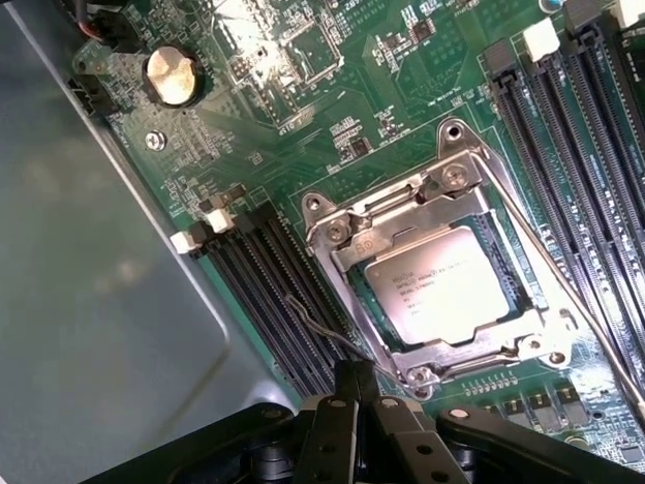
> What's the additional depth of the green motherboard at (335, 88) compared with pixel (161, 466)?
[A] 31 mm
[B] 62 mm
B
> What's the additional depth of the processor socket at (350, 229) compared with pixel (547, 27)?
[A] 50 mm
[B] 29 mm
A
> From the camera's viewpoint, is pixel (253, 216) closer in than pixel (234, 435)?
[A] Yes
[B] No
B
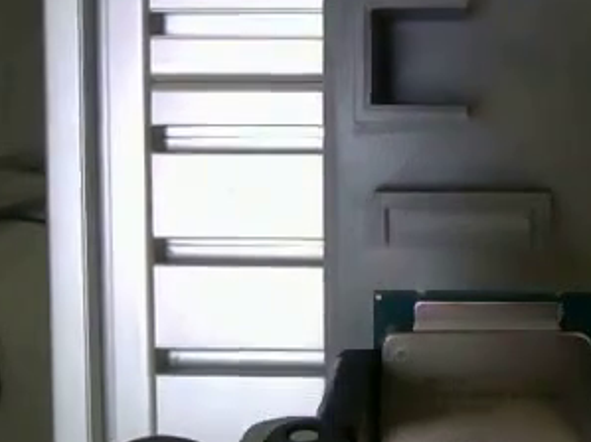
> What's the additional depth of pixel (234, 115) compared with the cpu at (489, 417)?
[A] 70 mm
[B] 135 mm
B
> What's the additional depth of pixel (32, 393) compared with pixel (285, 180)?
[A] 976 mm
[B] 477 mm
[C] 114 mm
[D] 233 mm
A
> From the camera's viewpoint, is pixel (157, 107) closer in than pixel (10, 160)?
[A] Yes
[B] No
A
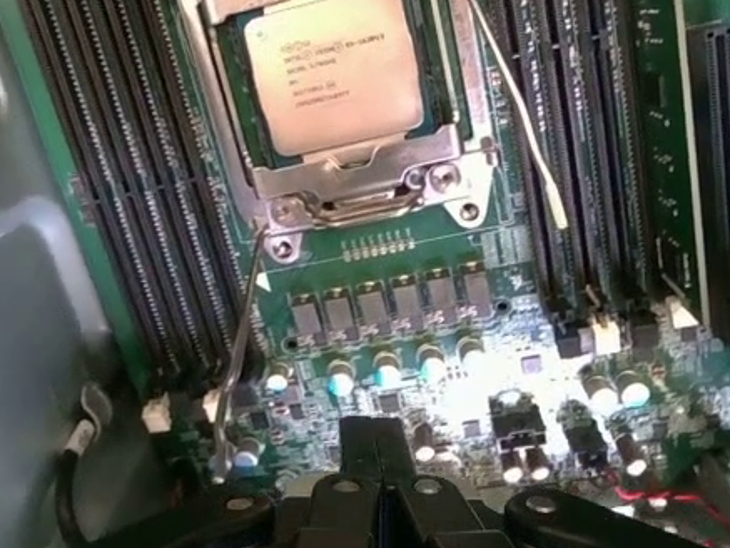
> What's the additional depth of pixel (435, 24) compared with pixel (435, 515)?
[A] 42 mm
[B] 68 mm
B
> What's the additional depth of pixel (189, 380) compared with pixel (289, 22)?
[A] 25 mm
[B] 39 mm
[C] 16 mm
B
